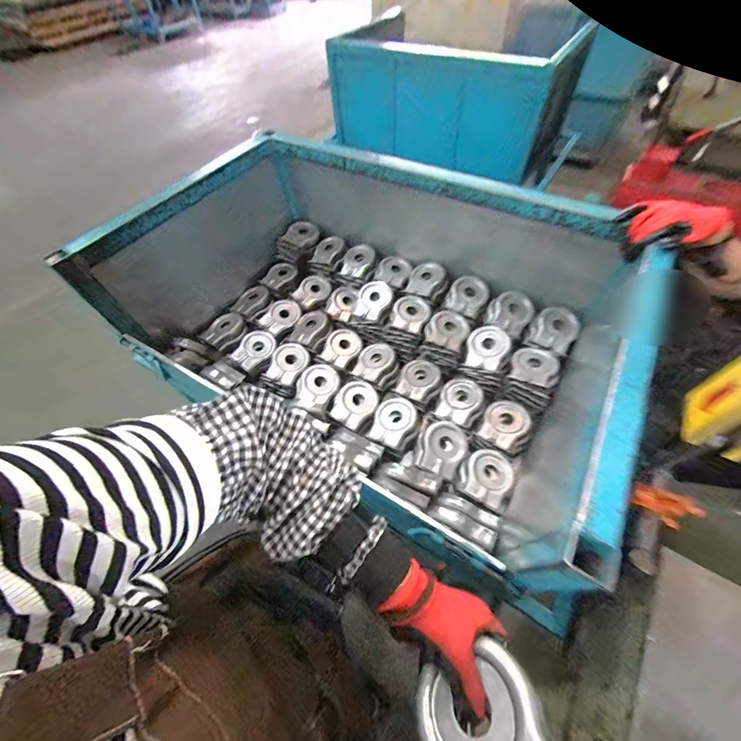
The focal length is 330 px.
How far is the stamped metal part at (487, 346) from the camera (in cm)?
78.3
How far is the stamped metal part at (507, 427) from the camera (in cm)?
74.5
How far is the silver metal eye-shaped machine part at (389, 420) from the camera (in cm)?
76.1
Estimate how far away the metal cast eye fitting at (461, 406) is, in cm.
78.9
